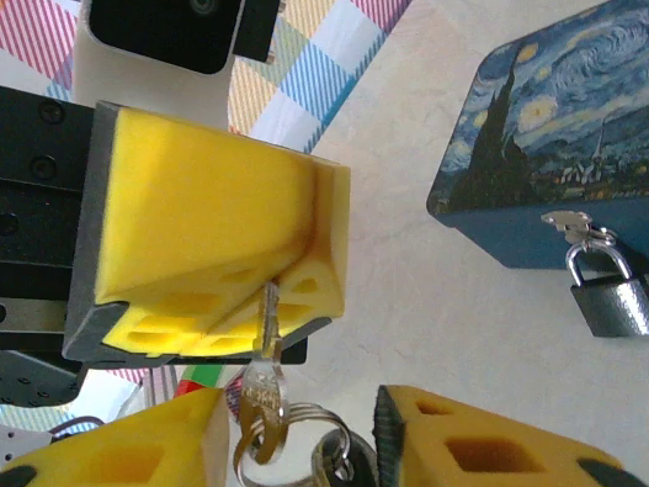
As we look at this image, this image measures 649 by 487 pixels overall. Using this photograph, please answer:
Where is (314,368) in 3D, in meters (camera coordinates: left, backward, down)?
(0.009, -0.435, 0.111)

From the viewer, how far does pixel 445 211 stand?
11.11 inches

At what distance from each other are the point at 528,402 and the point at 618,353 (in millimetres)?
52

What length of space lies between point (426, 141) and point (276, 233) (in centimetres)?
43.1

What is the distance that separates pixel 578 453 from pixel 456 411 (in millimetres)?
18

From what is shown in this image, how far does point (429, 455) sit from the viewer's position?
2.63 inches

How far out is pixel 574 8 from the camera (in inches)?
15.89

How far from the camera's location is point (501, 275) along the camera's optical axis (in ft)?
1.072

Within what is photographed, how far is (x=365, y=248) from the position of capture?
468 mm

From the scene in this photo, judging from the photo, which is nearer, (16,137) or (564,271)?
(16,137)

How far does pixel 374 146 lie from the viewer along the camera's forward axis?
0.556 m

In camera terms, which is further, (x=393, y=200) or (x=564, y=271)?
(x=393, y=200)

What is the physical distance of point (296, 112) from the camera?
75.7 centimetres

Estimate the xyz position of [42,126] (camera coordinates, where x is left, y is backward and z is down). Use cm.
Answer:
(7.2, -11.9, -3.0)

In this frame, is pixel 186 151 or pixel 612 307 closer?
pixel 186 151

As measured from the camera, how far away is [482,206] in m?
0.261

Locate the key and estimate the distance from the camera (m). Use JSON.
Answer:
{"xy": [266, 365], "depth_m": 0.088}

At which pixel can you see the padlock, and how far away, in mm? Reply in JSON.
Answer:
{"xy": [611, 294], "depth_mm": 236}

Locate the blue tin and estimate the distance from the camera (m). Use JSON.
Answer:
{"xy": [572, 118], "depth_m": 0.241}
